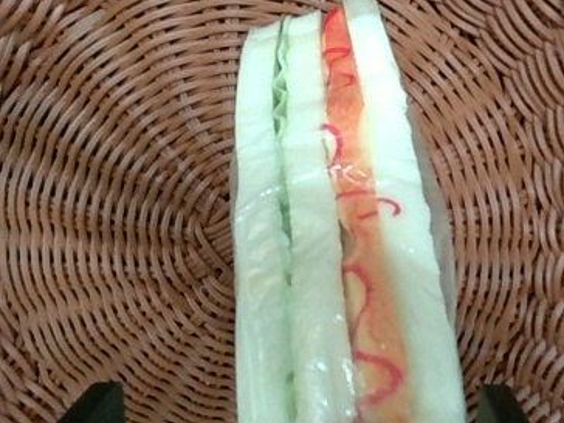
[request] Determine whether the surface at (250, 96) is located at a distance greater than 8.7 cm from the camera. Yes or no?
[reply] yes
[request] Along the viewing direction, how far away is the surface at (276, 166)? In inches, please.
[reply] Depth: 6.5 in.
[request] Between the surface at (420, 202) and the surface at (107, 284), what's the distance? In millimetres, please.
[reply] It comes to 149 mm.
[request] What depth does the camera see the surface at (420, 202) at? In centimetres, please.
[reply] 14.9 cm or so.
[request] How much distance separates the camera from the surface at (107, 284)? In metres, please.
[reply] That's 0.250 m.
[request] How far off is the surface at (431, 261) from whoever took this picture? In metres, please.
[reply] The camera is 0.140 m from the surface at (431, 261).
